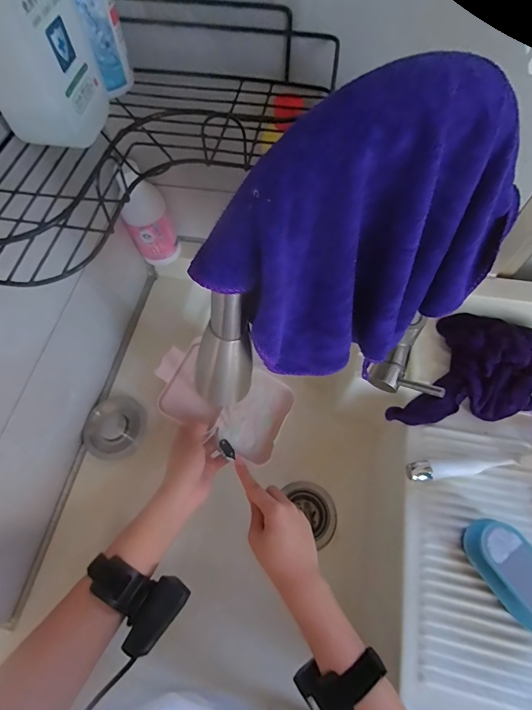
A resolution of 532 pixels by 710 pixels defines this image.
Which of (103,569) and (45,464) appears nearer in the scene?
(103,569)

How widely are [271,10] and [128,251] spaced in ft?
1.136

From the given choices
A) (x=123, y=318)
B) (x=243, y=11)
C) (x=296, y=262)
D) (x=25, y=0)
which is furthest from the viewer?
(x=123, y=318)

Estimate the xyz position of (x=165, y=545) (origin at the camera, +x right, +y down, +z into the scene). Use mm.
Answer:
(-109, 205, 402)

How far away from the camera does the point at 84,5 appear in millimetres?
284

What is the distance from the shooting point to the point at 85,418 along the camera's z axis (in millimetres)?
504

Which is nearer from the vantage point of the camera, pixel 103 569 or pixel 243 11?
pixel 243 11

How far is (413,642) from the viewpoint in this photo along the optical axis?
1.364 feet

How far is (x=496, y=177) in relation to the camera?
238mm

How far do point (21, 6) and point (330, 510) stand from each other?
0.681 metres

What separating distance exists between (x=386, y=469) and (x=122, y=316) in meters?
0.491

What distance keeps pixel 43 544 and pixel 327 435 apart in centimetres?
47.5

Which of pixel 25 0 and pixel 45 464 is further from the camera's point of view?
pixel 45 464

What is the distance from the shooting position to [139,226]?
51.1 centimetres

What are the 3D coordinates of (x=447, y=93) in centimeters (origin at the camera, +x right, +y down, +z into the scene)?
(8.2, -11.9, 16.9)

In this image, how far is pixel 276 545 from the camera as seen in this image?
40.5 centimetres

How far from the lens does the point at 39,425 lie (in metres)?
0.414

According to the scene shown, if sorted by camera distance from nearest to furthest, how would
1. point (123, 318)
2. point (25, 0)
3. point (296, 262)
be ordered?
point (296, 262) → point (25, 0) → point (123, 318)

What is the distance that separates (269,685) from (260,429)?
0.351 metres

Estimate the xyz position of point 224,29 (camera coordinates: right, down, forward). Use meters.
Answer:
(-0.038, -0.296, 0.333)

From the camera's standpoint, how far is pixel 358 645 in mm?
354

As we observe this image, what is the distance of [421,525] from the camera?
0.468m

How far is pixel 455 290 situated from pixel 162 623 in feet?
1.372
